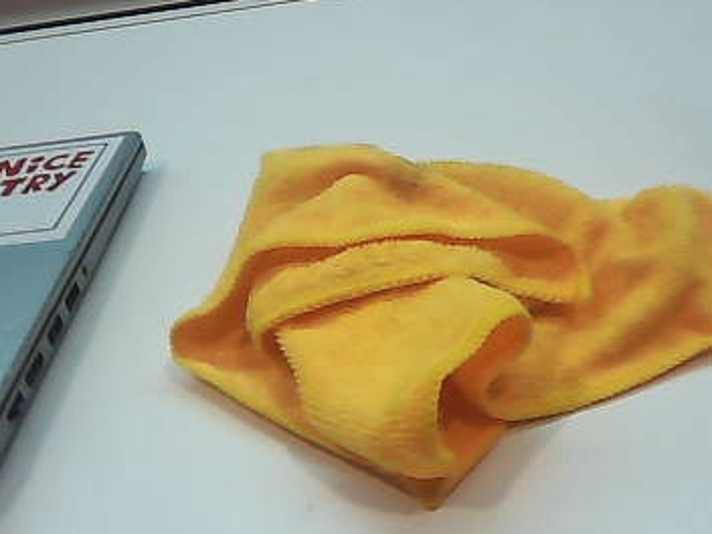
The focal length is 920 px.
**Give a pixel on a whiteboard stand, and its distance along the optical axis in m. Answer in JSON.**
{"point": null, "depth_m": null}

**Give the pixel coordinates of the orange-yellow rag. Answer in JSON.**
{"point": [454, 312]}

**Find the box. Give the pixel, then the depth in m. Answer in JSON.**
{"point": null, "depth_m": null}

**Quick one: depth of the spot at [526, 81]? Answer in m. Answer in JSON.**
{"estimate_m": 0.468}

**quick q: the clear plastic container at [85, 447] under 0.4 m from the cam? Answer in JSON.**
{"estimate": null}

